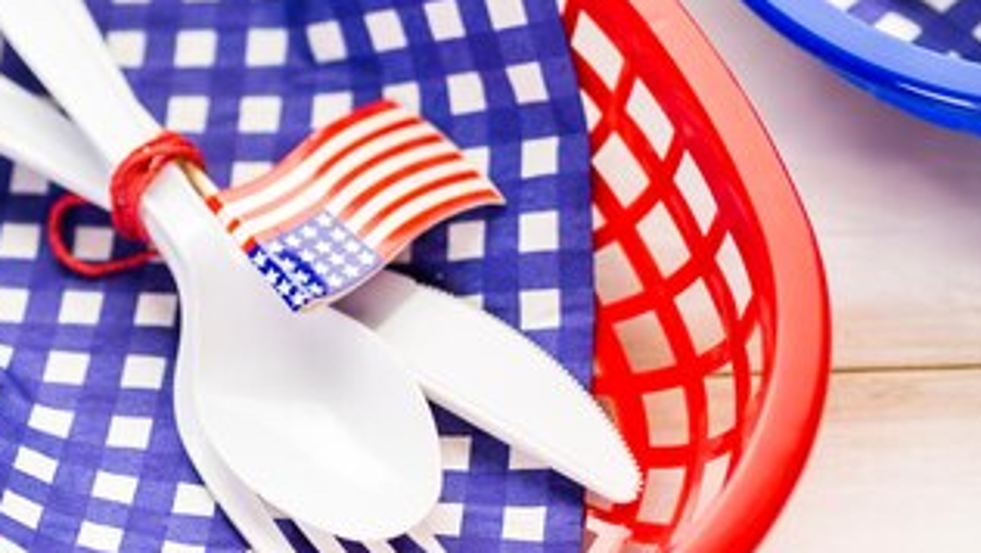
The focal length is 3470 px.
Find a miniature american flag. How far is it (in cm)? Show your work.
Location: (352, 200)
Edges: (246, 246), (464, 153)
Size in the image = √((464 - 246)² + (246 - 153)²) = 237 px
Physical size ≈ 4.1 cm
Depth = focal length × physical size / size in the image = 3470 × 4.1 / 237 = 60.0 cm
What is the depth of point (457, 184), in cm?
60.6
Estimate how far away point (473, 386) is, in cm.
58.5
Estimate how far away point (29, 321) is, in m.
0.614
